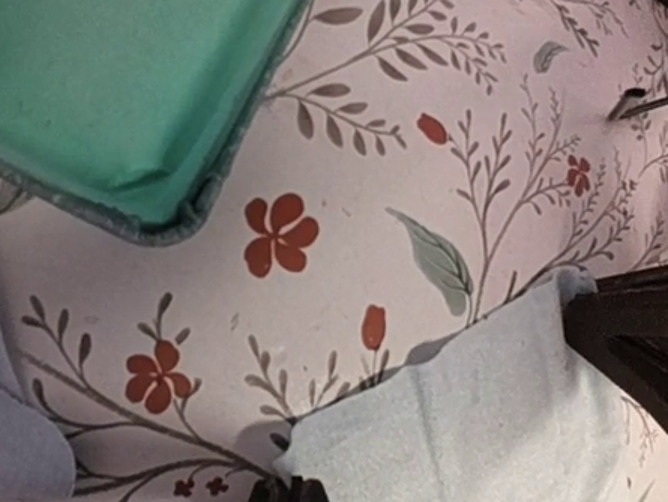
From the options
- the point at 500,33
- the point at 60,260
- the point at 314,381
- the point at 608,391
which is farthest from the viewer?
the point at 608,391

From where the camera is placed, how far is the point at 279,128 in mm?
100

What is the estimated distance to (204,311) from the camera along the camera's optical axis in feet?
0.30

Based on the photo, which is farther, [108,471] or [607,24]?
[607,24]

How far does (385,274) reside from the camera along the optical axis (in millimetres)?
111

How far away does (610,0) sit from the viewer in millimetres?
175

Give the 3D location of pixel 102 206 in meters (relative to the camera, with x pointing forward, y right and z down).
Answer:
(0.070, -0.034, -0.007)

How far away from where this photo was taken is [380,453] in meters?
0.11

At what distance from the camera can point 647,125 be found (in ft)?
0.59

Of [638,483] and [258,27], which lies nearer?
[258,27]

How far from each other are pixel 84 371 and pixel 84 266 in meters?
0.02

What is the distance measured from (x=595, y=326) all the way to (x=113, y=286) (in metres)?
0.12

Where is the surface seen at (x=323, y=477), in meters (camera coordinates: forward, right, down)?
(0.102, -0.002, 0.048)

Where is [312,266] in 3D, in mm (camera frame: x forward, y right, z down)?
(103, -4, 3)

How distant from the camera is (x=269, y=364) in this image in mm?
97

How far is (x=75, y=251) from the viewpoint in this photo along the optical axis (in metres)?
0.08

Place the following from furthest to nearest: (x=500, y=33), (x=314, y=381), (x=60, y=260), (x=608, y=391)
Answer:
(x=608, y=391) > (x=500, y=33) > (x=314, y=381) > (x=60, y=260)

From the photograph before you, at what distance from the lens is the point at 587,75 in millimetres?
158

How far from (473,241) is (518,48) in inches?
2.49

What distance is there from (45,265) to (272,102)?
0.05m

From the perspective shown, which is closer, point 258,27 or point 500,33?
point 258,27

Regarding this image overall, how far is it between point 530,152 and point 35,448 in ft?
0.46

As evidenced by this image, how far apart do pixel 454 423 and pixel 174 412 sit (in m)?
0.07
